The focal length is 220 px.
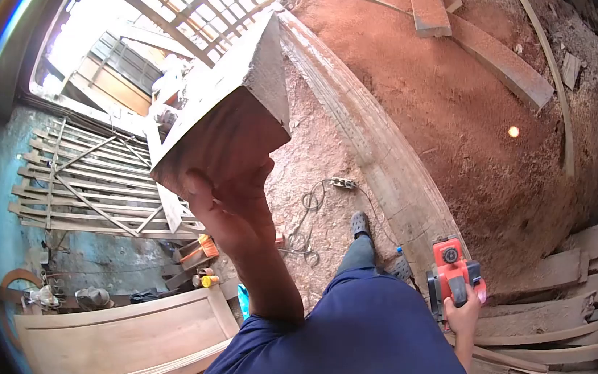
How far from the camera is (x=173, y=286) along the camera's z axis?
1680 millimetres

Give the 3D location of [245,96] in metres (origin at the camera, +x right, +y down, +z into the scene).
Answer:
(-0.033, -0.055, 0.127)

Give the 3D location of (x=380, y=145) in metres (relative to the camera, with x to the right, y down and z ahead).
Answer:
(0.259, -0.135, 0.677)

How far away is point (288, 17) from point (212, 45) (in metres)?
1.260

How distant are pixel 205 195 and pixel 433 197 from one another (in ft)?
1.992

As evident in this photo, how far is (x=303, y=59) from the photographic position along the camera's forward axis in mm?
933

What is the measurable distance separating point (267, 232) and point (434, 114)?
75.5 cm

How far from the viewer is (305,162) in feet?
5.565

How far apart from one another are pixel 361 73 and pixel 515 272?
4.161 feet

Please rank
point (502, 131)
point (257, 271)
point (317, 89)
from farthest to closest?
point (317, 89) → point (502, 131) → point (257, 271)

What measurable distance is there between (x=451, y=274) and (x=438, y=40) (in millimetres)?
783

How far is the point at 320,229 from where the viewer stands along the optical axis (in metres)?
1.578

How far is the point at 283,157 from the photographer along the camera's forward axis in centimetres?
180.2

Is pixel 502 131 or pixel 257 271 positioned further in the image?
pixel 502 131

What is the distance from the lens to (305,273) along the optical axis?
1571mm

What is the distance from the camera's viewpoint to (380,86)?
2.774 ft

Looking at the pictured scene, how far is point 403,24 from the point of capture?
0.655 meters

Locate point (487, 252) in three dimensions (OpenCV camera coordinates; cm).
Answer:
(89.5, 31.4, 74.9)

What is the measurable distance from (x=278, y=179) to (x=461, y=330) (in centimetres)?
160.8

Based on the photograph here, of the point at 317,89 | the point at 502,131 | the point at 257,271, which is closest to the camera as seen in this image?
the point at 257,271

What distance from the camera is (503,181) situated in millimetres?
567
